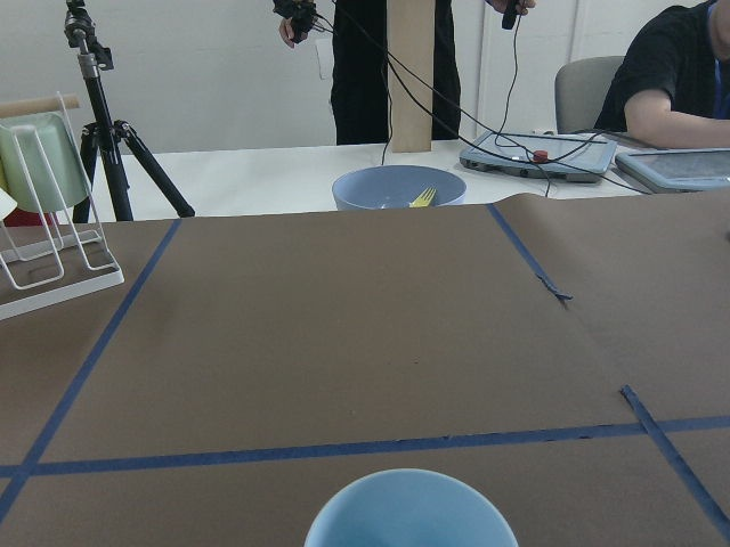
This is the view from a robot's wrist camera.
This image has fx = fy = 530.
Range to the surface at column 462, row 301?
Approx. 488 millimetres
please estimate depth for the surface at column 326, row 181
Approx. 1089 millimetres
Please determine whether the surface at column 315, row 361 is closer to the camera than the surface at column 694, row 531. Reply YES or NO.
NO
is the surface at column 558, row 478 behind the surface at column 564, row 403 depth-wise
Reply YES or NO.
NO
